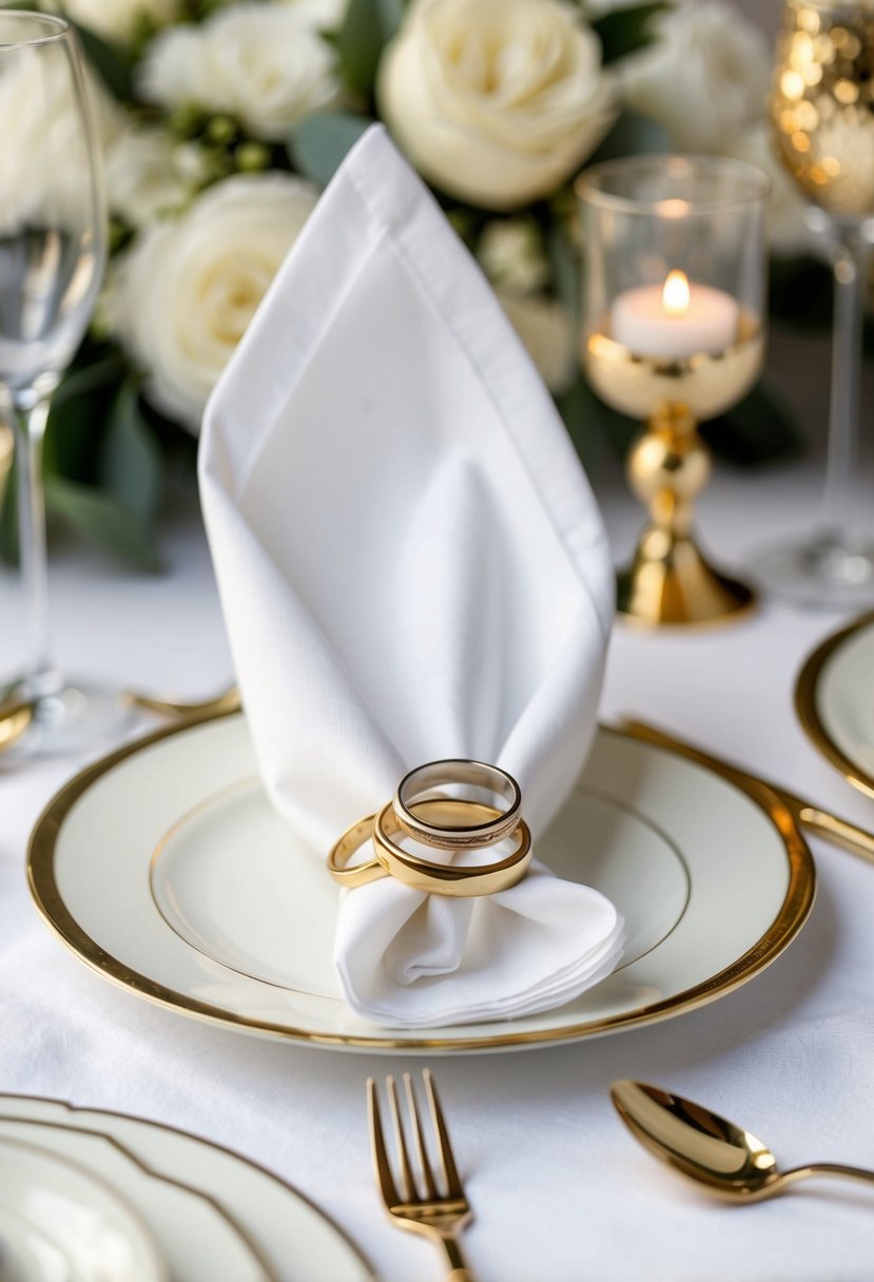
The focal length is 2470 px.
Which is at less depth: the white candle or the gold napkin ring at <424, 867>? The gold napkin ring.
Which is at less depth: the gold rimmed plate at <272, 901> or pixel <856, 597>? The gold rimmed plate at <272, 901>.
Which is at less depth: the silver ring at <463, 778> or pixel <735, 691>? The silver ring at <463, 778>.
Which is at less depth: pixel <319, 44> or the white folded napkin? The white folded napkin.
